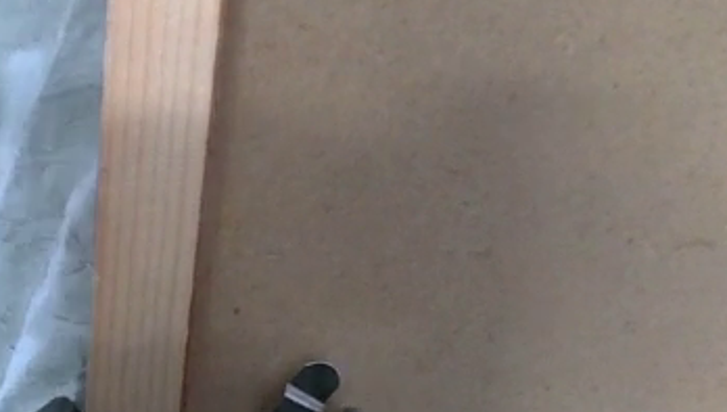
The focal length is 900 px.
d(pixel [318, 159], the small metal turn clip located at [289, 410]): 4 cm
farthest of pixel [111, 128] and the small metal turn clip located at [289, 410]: The small metal turn clip located at [289, 410]
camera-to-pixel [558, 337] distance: 16 cm
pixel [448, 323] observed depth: 15 cm
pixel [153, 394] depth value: 14 cm
